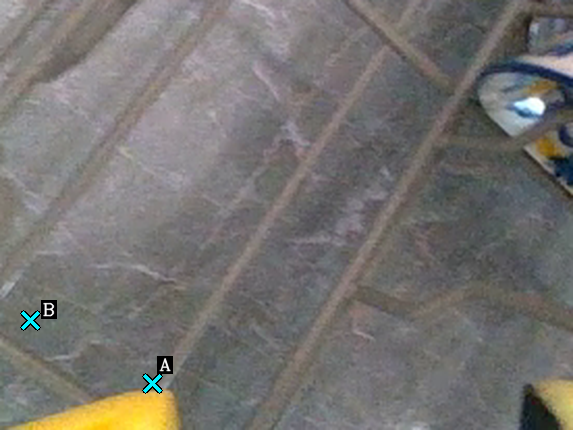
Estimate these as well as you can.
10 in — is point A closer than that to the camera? Yes.
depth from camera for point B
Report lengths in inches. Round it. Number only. 8
